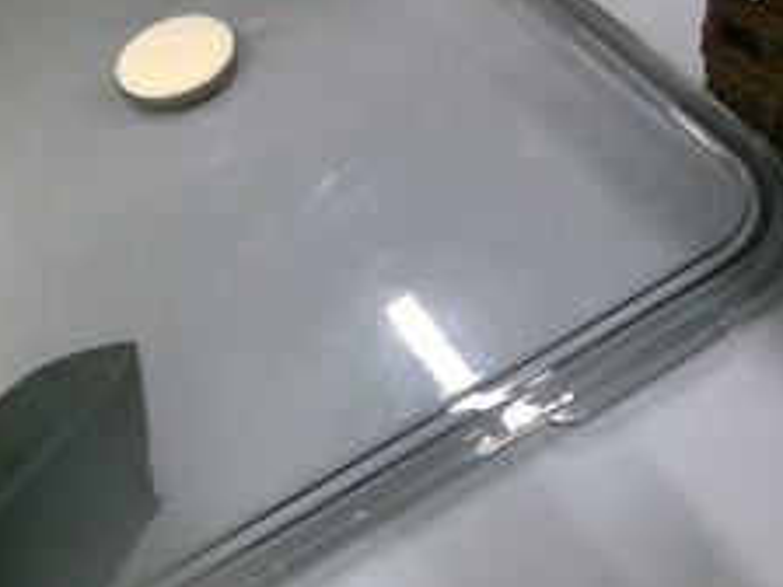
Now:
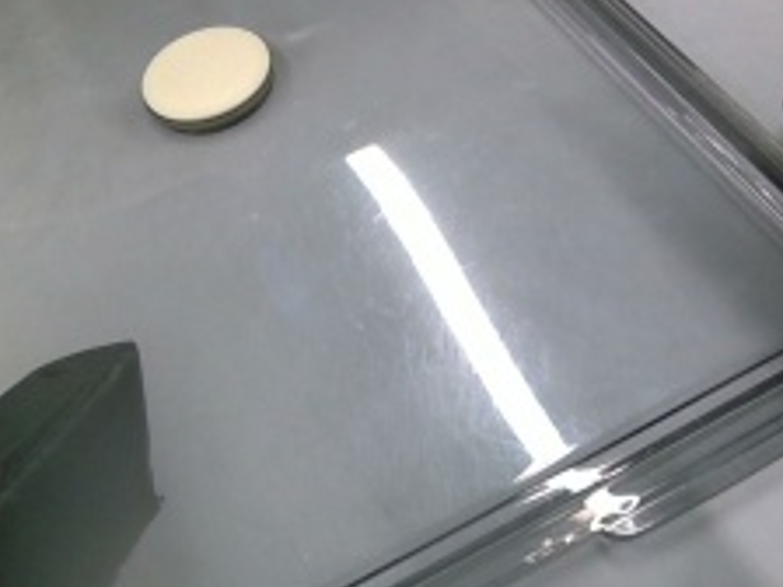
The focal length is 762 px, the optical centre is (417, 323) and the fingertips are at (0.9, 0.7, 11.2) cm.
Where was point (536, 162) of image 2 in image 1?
[480, 116]
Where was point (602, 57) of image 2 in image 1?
[538, 23]
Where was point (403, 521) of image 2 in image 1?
[369, 425]
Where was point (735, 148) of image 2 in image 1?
[659, 92]
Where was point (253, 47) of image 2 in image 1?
[218, 31]
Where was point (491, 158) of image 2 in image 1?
[439, 116]
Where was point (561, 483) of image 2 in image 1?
[507, 383]
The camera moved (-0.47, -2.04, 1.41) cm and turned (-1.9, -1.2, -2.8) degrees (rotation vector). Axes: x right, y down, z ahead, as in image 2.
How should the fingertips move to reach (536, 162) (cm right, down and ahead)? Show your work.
Same point in image 1: (480, 116)
Lens distortion: small
With the camera's turn undone = (480, 116) rotated by (1.9, 1.2, 2.8) degrees = (508, 92)
Shift in y = 92 − 162 = -70 px
Pixels from centre = 92 − 323 = -231 px
Depth = (focal length × move down − pixels from centre × move ahead) ÷ shift = (762 × (-2.04) − (-231) × 1.41) ÷ (-70) = (-1554.48 − (-325.71)) ÷ (-70) = -1228.77 ÷ (-70) = 17.6 cm
Right of the camera = (x − centre x) × depth ÷ focal length = (536 − 417) × 17.6 ÷ 762 = 2.7 cm
Down from the camera = (y − centre y) × depth ÷ focal length = (162 − 323) × 17.6 ÷ 762 = -3.7 cm
Offset = (right, down, depth) − fingertips = (2.7, -3.7, 17.6) − (0.9, 0.7, 11.2) = (1.8, -4.4, 6.4) cm
Between the fingers? no
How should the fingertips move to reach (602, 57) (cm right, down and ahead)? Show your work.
Same point in image 1: (538, 23)
Lens distortion: small
With the camera's turn undone = (538, 23) rotated by (1.9, 1.2, 2.8) degrees = (572, -1)
Shift in y = -1 − 57 = -58 px
Pixels from centre = -1 − 323 = -324 px
Depth = (focal length × move down − pixels from centre × move ahead) ÷ shift = (762 × (-2.04) − (-324) × 1.41) ÷ (-58) = (-1554.48 − (-456.84)) ÷ (-58) = -1097.64 ÷ (-58) = 18.9 cm
Right of the camera = (x − centre x) × depth ÷ focal length = (602 − 417) × 18.9 ÷ 762 = 4.6 cm
Down from the camera = (y − centre y) × depth ÷ focal length = (57 − 323) × 18.9 ÷ 762 = -6.6 cm
Offset = (right, down, depth) − fingertips = (4.6, -6.6, 18.9) − (0.9, 0.7, 11.2) = (3.7, -7.3, 7.7) cm
Between the fingers? no
